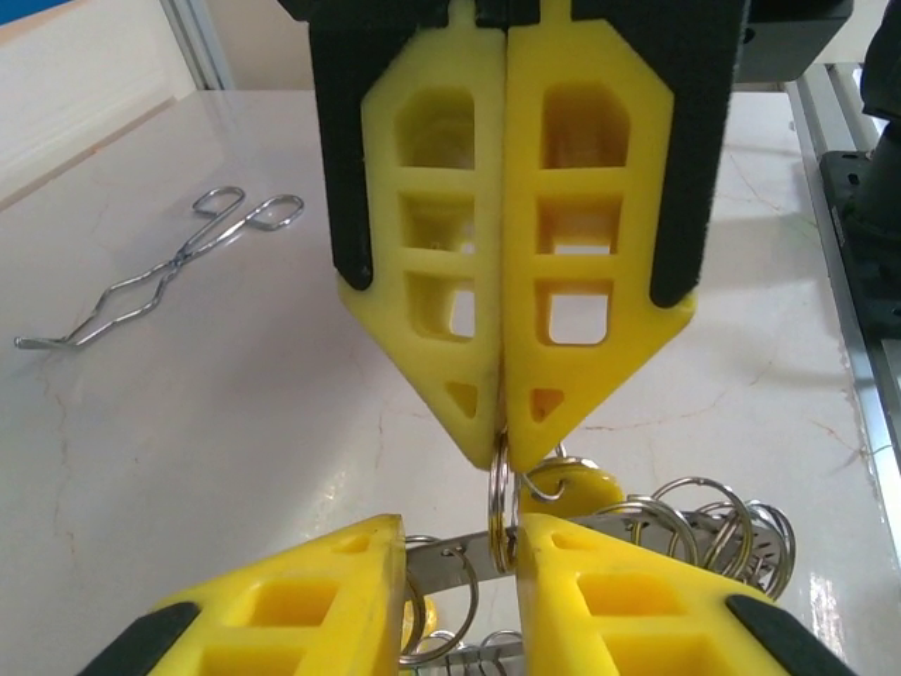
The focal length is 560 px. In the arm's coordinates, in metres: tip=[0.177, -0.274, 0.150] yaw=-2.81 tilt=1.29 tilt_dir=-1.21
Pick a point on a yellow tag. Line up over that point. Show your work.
Yellow tag: pixel (570, 486)
Where the gripper would land: (466, 568)
Error right in the picture ≈ 0.021 m
Error up in the picture ≈ 0.015 m
Picture right, in the arm's axes = (cos(yaw), sin(yaw)) = (cos(-2.81), sin(-2.81)) = (-0.946, -0.326)
Picture up, in the arm's axes = (-sin(yaw), cos(yaw)) = (0.326, -0.946)
Move = error right × picture right + error up × picture up = 0.021 × (-0.946, -0.326) + 0.015 × (0.326, -0.946) = (-0.015, -0.021) m
Target = tip + move = (0.177, -0.274) + (-0.015, -0.021) = (0.162, -0.295) m
Distance to move = √((-0.015)² + (-0.021)²) = 0.026 m
Lined up before the move (within 0.02 m)? 0.026 ≥ 0.02, so no
